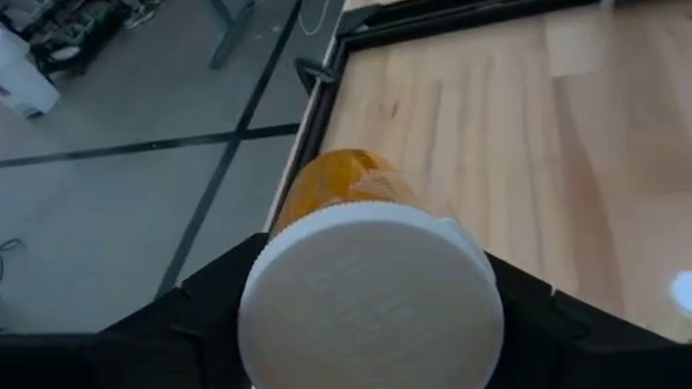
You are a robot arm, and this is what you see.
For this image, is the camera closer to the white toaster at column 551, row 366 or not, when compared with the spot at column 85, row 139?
White toaster not visible

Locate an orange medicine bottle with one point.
column 360, row 271

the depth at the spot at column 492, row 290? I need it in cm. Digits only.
7.1

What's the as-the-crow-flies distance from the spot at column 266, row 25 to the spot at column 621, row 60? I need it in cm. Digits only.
261.6

